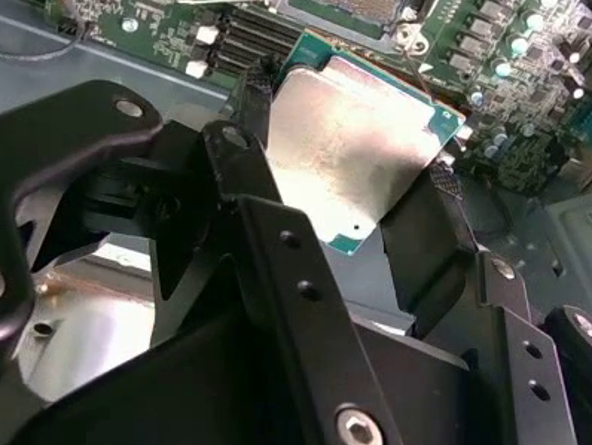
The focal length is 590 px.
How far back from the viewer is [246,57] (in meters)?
0.311

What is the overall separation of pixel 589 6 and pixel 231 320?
0.945 ft

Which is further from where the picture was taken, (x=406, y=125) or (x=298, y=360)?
(x=406, y=125)

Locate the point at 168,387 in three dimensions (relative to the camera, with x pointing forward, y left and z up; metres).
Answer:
(0.069, 0.015, -0.019)

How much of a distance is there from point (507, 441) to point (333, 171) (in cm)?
8.3

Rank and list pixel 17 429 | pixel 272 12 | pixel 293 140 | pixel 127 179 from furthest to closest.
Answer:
pixel 272 12 → pixel 293 140 → pixel 127 179 → pixel 17 429

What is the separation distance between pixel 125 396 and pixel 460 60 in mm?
281

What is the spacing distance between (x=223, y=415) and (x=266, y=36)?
0.264 metres

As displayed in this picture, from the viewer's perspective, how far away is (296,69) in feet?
0.448

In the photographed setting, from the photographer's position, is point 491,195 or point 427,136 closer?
point 427,136

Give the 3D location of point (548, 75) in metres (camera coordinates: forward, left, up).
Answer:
(0.313, -0.137, 0.080)

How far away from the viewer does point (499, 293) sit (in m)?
0.112

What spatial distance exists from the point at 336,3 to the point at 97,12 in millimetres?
126

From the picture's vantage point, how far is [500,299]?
111mm

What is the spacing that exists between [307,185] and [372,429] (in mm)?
89

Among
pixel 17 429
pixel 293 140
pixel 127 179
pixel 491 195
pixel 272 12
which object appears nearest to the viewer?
pixel 17 429

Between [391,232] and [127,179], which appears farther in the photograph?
[391,232]

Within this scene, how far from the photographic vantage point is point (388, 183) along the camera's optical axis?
15.0cm

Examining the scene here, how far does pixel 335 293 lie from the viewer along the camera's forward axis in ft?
0.271

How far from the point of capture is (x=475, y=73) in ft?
1.033

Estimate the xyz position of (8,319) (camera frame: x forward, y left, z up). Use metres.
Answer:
(0.063, 0.031, -0.010)

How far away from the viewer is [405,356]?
8.8cm

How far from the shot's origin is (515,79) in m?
0.316
